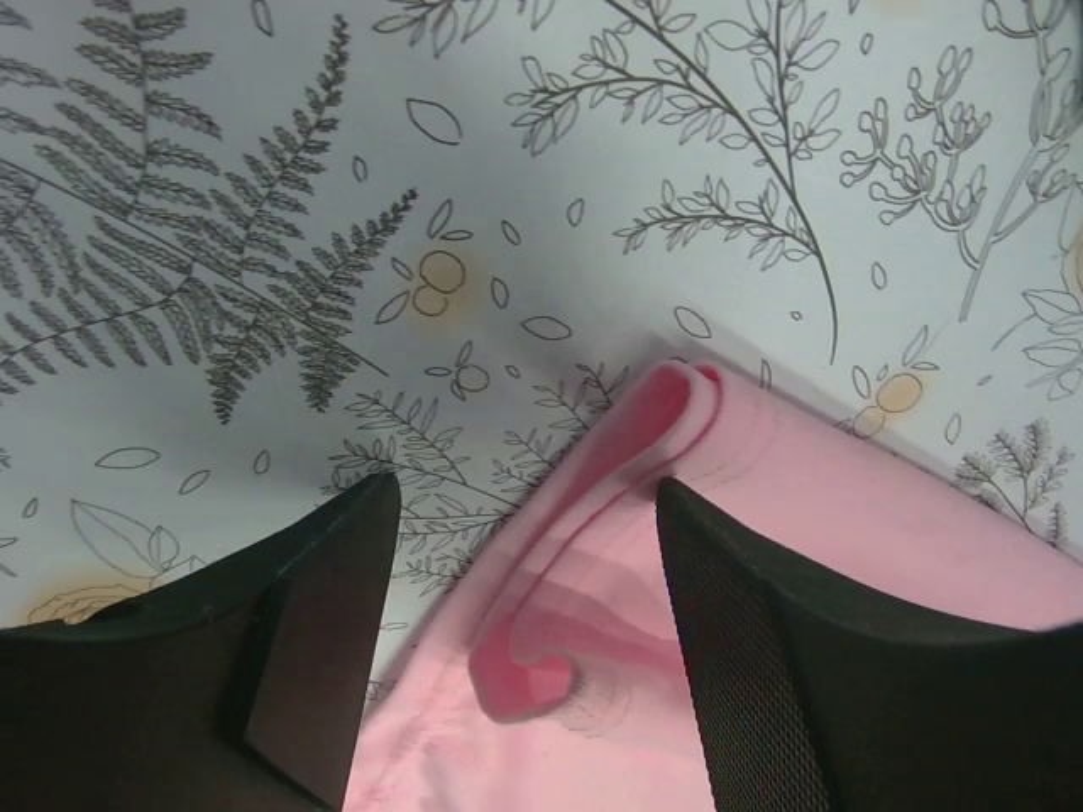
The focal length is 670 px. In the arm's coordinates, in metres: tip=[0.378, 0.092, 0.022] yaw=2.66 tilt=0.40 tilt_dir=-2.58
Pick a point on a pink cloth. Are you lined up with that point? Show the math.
Pink cloth: pixel (538, 701)
Where the gripper would land: (516, 473)
Gap right in the picture ~ 0.002 m
Gap up in the picture ~ -0.061 m
Picture right, in the arm's axes = (cos(yaw), sin(yaw)) = (cos(2.66), sin(2.66)) = (-0.886, 0.463)
Picture up, in the arm's axes = (-sin(yaw), cos(yaw)) = (-0.463, -0.886)
Move = gap right * picture right + gap up * picture up = 0.002 * (-0.886, 0.463) + (-0.061) * (-0.463, -0.886) = (0.026, 0.055) m
Goal = tip + move = (0.378, 0.092) + (0.026, 0.055) = (0.404, 0.147) m
Length of the move = sqrt(0.026**2 + 0.055**2) = 0.061 m
Lined up (within 0.02 m)? 0.061 >= 0.02, so no
